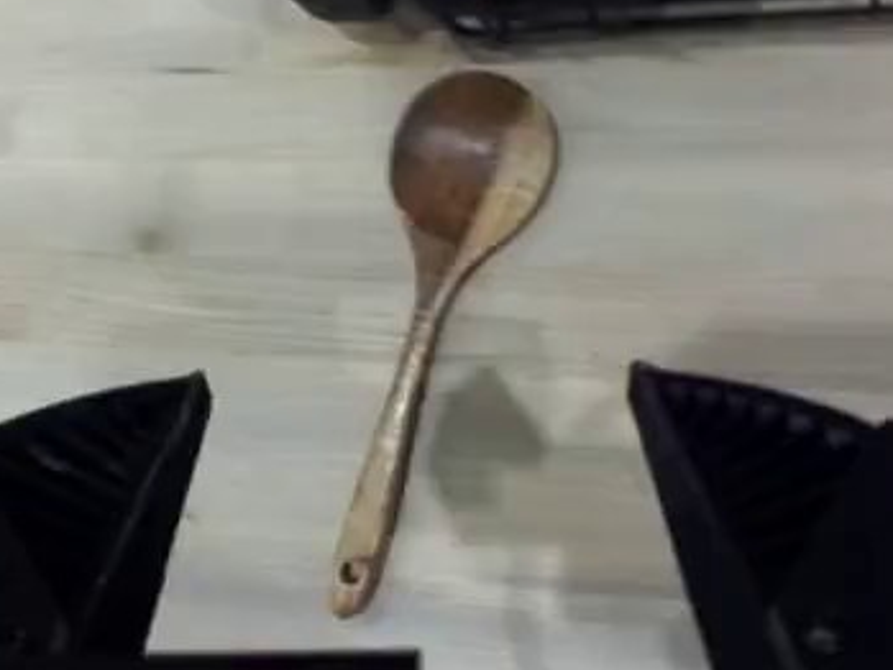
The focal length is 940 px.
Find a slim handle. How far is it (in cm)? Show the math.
Position in the image: (379, 492)
Edge pixels: (342, 617), (439, 294)
Apparent size = √((439 - 342)² + (617 - 294)²) = 337 px
Actual size ≈ 14.4 cm
Depth = focal length × actual size / apparent size = 940 × 14.4 / 337 = 40.2 cm
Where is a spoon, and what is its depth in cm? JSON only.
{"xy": [477, 139], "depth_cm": 39.8}
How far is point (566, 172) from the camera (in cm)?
40.4
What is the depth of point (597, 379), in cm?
39.3
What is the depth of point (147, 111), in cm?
45.6
